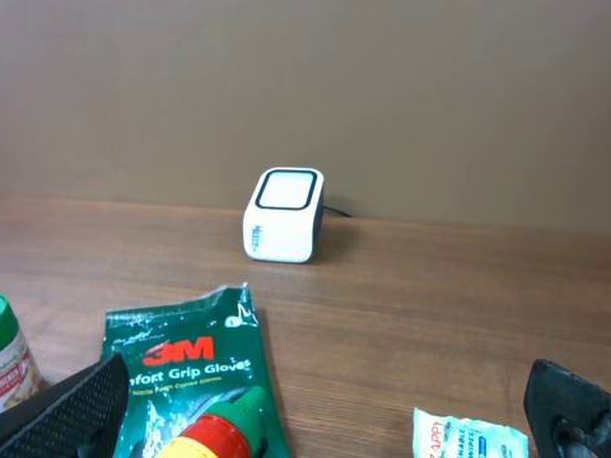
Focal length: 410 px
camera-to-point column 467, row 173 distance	22.3 inches.
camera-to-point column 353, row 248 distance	21.6 inches.
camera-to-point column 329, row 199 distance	25.2 inches.
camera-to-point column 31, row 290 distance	19.5 inches.
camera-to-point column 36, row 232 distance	25.5 inches.
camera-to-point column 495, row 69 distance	19.7 inches.
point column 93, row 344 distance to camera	15.8 inches.
